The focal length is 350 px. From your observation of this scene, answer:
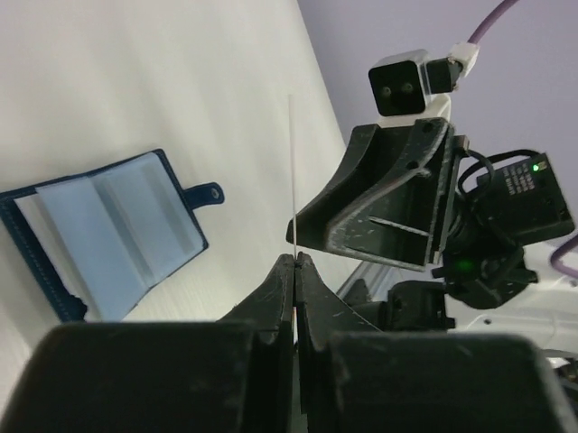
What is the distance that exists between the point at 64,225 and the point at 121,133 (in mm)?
116

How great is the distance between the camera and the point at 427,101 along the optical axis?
0.858ft

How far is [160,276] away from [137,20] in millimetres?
250

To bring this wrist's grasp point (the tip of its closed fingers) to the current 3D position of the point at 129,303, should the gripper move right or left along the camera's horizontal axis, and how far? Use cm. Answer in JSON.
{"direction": "left", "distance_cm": 11.6}

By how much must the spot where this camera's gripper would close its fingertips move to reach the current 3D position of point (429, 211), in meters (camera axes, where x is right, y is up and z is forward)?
(0.085, 0.023, 0.074)

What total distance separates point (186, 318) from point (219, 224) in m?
0.10

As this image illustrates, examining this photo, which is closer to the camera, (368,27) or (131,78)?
(131,78)

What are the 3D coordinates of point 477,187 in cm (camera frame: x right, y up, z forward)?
(15.1, 2.5, 28.8)

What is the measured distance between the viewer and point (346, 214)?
0.19 meters

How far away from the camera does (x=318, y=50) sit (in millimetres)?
737

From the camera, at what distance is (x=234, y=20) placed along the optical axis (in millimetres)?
482

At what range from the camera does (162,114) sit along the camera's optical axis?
339 mm

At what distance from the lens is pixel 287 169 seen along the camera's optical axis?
0.51 m

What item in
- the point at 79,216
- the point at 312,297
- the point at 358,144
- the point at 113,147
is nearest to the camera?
the point at 312,297

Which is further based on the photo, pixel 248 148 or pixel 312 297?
pixel 248 148

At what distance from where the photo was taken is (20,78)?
0.24m

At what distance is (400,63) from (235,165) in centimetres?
22.1

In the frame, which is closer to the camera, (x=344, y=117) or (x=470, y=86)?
(x=470, y=86)

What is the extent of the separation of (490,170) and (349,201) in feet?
0.43

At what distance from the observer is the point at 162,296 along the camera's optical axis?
29.5cm

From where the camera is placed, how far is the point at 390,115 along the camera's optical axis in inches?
11.06

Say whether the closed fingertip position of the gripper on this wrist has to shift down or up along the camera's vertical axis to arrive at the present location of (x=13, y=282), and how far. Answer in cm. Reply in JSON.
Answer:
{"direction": "down", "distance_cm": 2.1}

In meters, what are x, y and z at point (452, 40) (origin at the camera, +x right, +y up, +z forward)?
(0.284, 0.318, 0.627)

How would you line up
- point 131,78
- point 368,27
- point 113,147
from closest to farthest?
1. point 113,147
2. point 131,78
3. point 368,27

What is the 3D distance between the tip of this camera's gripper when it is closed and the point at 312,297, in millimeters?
54

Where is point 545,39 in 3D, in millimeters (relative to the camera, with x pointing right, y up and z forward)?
(407, 288, 564)

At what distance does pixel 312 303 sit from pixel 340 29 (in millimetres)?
741
